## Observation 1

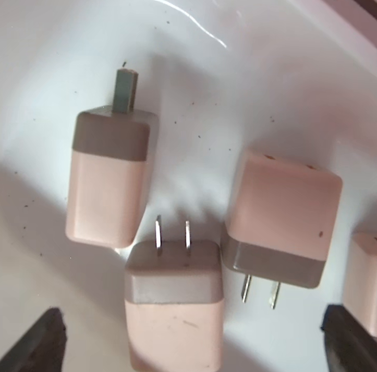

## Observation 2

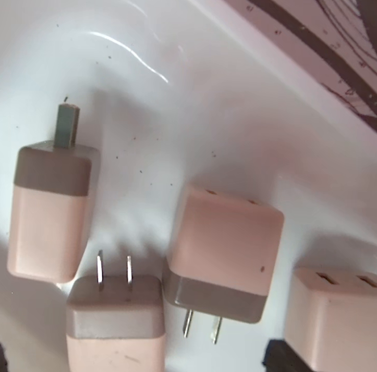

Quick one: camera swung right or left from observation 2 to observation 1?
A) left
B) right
A
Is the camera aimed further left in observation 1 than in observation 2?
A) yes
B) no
A
